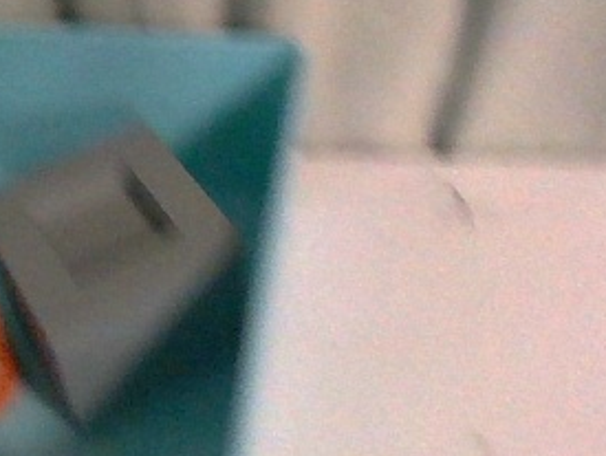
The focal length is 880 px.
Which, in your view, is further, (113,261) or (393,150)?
(393,150)

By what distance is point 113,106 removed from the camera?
1.373 feet

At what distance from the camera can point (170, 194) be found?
38.2 centimetres

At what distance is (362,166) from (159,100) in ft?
0.450

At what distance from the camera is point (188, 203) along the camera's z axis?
378mm

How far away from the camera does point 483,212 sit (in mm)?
489

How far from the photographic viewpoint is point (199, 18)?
40.3 centimetres

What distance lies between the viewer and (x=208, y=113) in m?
0.424

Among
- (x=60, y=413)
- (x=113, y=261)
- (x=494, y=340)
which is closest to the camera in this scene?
(x=113, y=261)

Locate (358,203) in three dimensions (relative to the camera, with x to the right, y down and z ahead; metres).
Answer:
(0.029, -0.014, 0.490)

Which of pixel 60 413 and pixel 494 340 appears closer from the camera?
pixel 60 413

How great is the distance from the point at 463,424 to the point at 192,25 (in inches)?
8.61

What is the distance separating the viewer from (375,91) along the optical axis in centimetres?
43.8

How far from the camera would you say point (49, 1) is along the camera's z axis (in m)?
0.411

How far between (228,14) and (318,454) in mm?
204

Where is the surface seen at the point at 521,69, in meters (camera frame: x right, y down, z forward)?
(0.100, -0.075, 0.430)

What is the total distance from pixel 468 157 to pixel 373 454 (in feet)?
0.557

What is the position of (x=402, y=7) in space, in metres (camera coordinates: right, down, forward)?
(0.043, -0.098, 0.400)

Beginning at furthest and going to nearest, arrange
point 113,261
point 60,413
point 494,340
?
point 494,340
point 60,413
point 113,261

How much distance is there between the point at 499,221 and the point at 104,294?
0.232 m

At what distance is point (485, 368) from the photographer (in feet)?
1.402

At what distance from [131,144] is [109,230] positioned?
0.056 meters
